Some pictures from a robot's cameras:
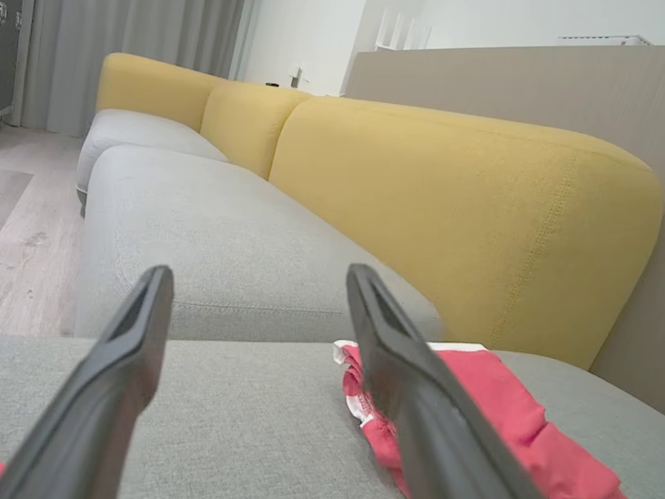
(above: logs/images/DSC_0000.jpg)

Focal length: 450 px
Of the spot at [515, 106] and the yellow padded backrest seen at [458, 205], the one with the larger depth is the spot at [515, 106].
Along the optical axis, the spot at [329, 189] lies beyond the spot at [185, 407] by 96.4 cm.
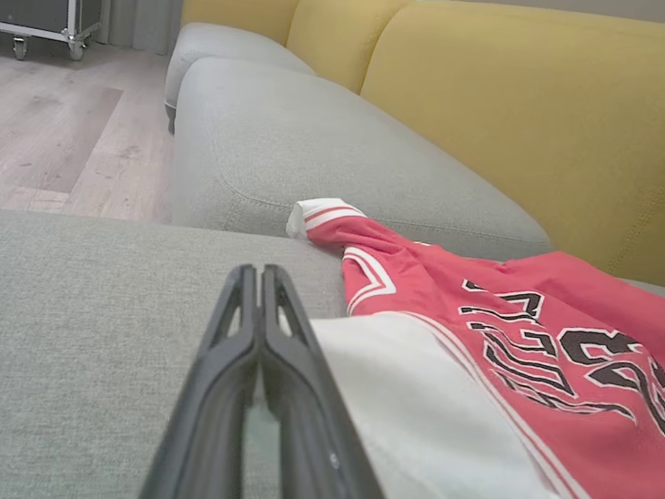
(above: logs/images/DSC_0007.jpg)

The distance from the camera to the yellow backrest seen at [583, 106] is 79.5 cm.
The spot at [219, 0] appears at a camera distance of 234.3 cm.
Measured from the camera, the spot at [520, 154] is 89.9 cm away.
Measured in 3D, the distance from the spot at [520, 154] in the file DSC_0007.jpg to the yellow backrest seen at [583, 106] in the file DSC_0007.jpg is 13.2 cm.
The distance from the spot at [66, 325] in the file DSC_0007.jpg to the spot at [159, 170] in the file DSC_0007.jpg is 120.7 cm.
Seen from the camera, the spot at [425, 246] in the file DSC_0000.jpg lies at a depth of 91.7 cm.
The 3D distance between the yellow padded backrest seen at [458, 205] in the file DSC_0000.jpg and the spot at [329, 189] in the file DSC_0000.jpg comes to 46.4 cm.
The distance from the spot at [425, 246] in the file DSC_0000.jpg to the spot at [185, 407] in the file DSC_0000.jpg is 69.3 cm.
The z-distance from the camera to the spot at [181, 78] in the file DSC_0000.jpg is 244.3 cm.
